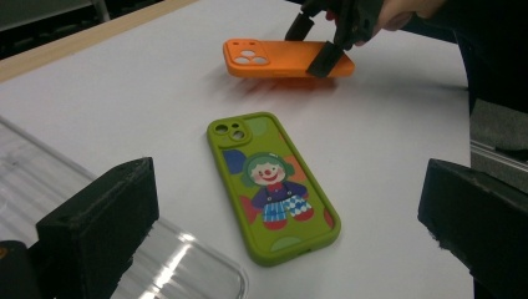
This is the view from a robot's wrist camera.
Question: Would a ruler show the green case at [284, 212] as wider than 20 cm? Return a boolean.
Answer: False

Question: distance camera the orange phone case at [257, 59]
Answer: Roughly 30.3 cm

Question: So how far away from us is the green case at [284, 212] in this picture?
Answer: Roughly 21.3 cm

